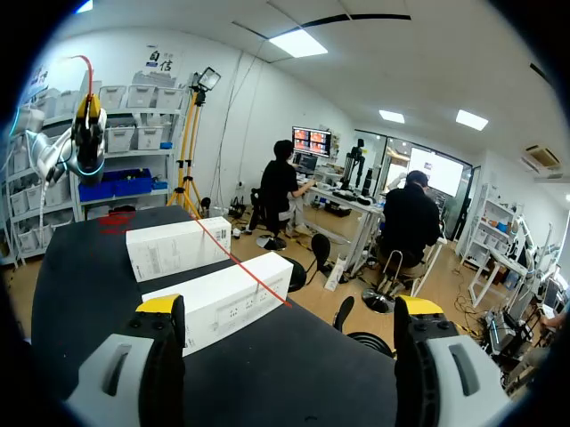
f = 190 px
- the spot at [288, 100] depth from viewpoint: 3.1 metres
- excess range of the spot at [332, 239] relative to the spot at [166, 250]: 2.3 metres
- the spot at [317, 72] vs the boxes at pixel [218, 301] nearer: the boxes at pixel [218, 301]
